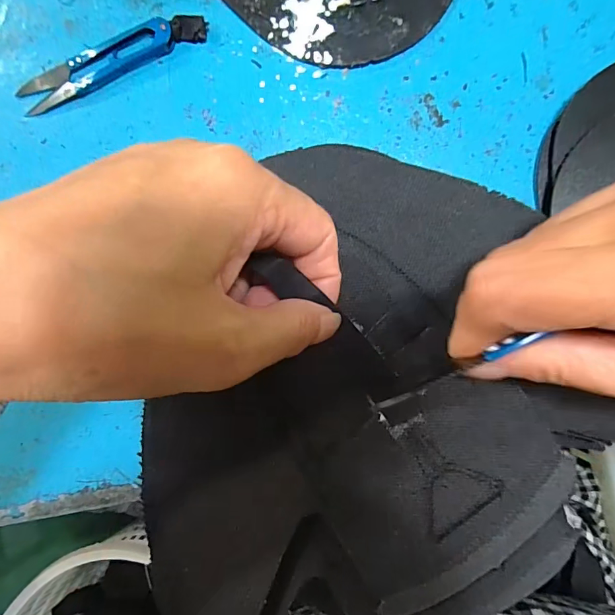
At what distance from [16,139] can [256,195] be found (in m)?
0.242

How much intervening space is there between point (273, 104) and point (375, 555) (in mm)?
254

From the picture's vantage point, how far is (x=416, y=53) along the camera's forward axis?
26.4 cm

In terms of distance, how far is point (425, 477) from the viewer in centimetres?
14.7

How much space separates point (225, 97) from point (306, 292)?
180 millimetres

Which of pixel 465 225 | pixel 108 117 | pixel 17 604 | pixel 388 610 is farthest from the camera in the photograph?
pixel 17 604

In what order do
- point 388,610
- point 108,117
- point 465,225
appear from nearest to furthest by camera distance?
point 388,610, point 465,225, point 108,117

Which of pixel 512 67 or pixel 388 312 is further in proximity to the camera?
pixel 512 67

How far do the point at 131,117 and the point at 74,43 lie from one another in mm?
58

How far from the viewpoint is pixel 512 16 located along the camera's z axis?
0.880 ft

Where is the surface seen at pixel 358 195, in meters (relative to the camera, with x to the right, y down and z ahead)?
(0.020, -0.046, 0.172)

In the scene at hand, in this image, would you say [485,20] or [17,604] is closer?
[485,20]

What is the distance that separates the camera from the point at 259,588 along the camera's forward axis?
0.419 ft

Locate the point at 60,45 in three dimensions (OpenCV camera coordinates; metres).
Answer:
(-0.160, -0.167, 0.258)

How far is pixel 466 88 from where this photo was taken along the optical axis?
0.267 m

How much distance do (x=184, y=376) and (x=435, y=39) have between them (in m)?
0.271

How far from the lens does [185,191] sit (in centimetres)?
9.8

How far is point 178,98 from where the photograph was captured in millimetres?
260

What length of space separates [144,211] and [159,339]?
31 millimetres

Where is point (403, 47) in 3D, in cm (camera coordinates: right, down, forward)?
(5.8, -15.9, 26.4)

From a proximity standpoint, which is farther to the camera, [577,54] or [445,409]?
[577,54]

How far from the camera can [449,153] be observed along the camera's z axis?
0.868 ft

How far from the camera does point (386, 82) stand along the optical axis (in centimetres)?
26.4
